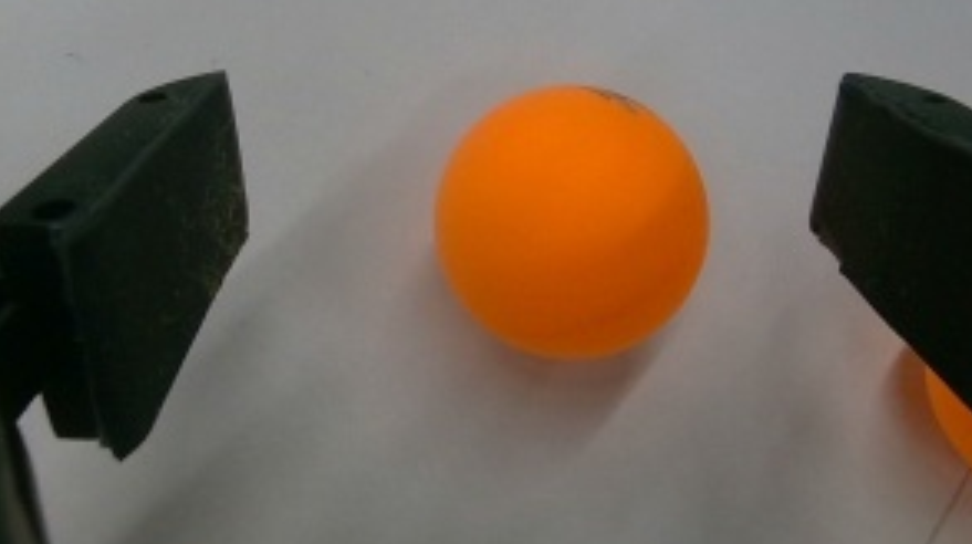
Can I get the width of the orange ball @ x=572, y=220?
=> ~3.7 cm
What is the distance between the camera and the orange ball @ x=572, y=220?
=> ~8.9 cm
